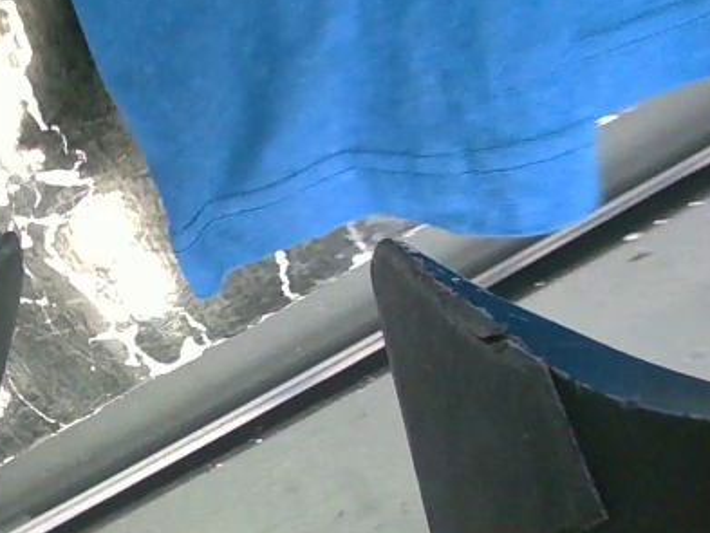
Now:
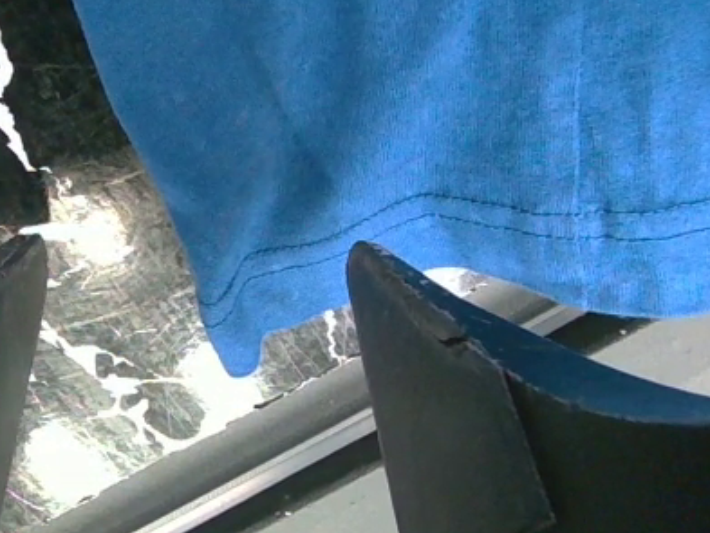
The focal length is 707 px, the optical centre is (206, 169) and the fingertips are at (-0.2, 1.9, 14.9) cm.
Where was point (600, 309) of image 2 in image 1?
[477, 234]
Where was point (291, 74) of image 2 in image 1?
[232, 55]
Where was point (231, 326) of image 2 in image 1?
[195, 254]
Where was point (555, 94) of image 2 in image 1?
[418, 60]
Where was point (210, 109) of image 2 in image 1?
[173, 79]
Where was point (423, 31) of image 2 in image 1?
[319, 16]
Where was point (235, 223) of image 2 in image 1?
[194, 167]
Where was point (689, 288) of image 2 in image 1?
[538, 209]
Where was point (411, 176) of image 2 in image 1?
[331, 135]
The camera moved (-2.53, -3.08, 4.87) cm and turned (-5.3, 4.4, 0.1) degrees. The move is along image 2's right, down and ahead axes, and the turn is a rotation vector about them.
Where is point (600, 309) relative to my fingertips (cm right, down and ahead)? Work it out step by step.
Same point in image 1: (477, 234)
Lens distortion: small
Without the rotation = (477, 234) rotated by (5.3, -4.4, -0.1) degrees = (415, 167)
Parallax in x = 415 − 600 = -185 px
Pixels from centre = 415 − 206 = 209 px
Depth = (focal length × move right − pixels from centre × move ahead) ÷ parallax = (707 × (-2.53) − 209 × 4.87) ÷ (-185) = (-1788.71 − 1017.83) ÷ (-185) = -2806.54 ÷ (-185) = 15.2 cm
Right of the camera ≈ 8.6 cm
Down from the camera ≈ 3.1 cm
Offset = (right, down, depth) − fingertips = (8.6, 3.1, 15.2) − (-0.2, 1.9, 14.9) = (8.8, 1.2, 0.3) cm
Between the fingers? no
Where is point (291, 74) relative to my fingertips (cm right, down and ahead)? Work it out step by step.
Same point in image 1: (232, 55)
Lens distortion: small
Without the rotation = (232, 55) rotated by (5.3, -4.4, -0.1) degrees = (177, -13)
Parallax in x = 177 − 291 = -114 px
Pixels from centre = 177 − 206 = -29 px
Depth = (focal length × move right − pixels from centre × move ahead) ÷ parallax = (707 × (-2.53) − (-29) × 4.87) ÷ (-114) = (-1788.71 − (-141.23)) ÷ (-114) = -1647.48 ÷ (-114) = 14.5 cm
Right of the camera = (x − centre x) × depth ÷ focal length = (291 − 206) × 14.5 ÷ 707 = 1.7 cm
Down from the camera = (y − centre y) × depth ÷ focal length = (74 − 169) × 14.5 ÷ 707 = -1.9 cm
Offset = (right, down, depth) − fingertips = (1.7, -1.9, 14.5) − (-0.2, 1.9, 14.9) = (1.9, -3.8, -0.4) cm
Between the fingers? no
